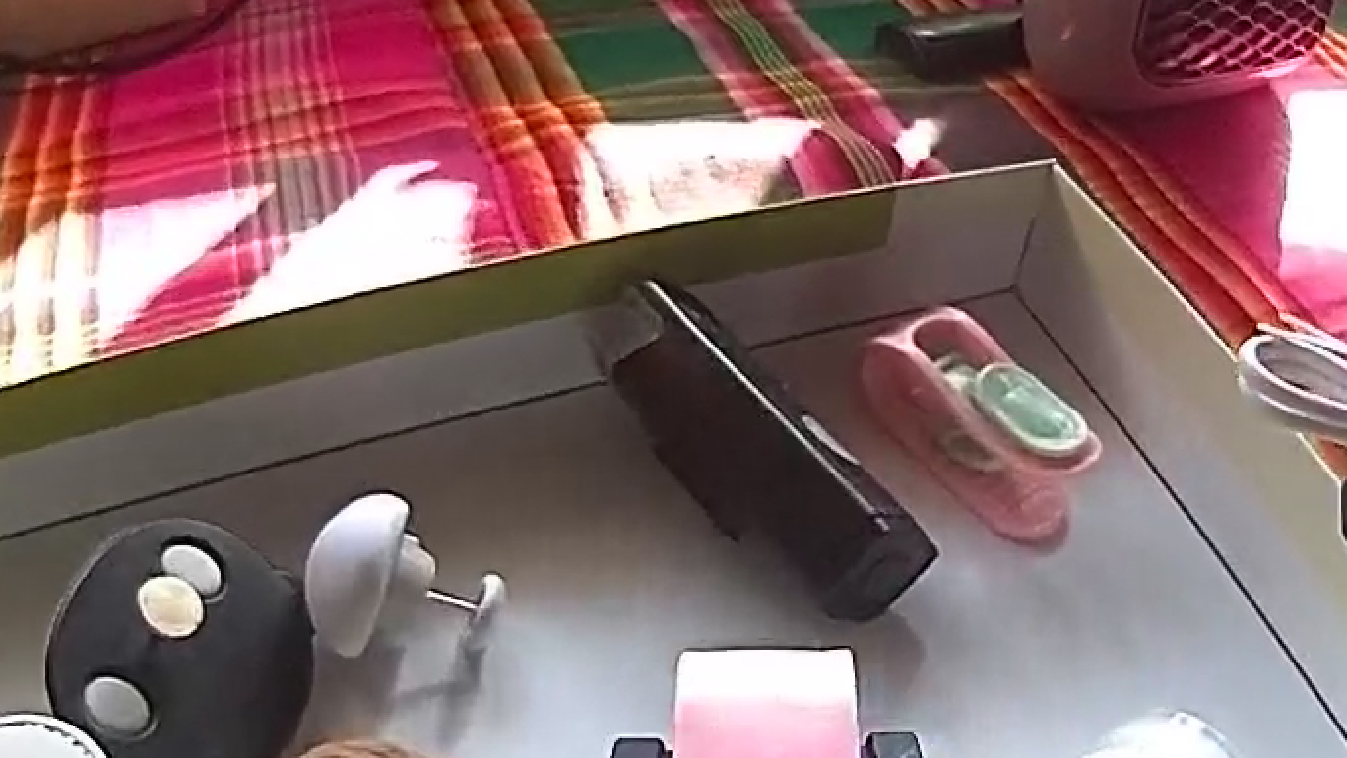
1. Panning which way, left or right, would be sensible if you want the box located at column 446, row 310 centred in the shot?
left
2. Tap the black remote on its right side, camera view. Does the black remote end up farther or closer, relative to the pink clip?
farther
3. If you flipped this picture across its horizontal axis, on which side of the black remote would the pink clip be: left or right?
right
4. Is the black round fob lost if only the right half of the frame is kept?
yes
